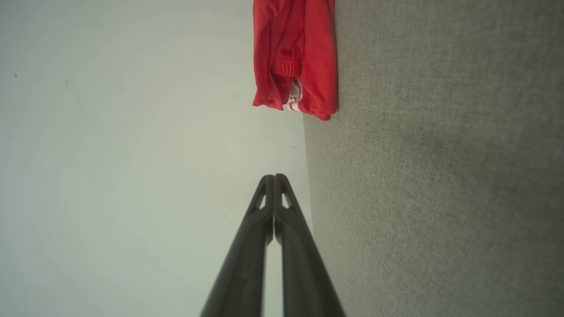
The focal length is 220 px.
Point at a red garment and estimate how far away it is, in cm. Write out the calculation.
Position in the image: (294, 42)
Edges: (254, 60), (335, 60)
Size in pixels = 335 - 254 = 81 px
Actual size ≈ 7.2 cm
Distance = focal length · actual size / size in pixels = 220 · 7.2 / 81 = 19.6 cm
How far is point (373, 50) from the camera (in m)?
0.141
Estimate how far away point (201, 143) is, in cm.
52.9
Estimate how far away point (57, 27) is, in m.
0.375
